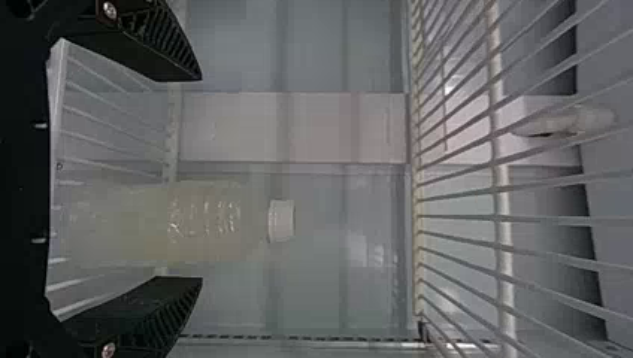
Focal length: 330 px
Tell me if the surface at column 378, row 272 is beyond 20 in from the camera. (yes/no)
No
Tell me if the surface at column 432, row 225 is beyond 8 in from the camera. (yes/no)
Yes
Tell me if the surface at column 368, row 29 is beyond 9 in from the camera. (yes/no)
Yes
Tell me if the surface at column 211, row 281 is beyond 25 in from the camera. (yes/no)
No
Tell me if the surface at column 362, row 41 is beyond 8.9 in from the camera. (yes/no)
Yes
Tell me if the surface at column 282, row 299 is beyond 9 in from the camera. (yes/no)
Yes
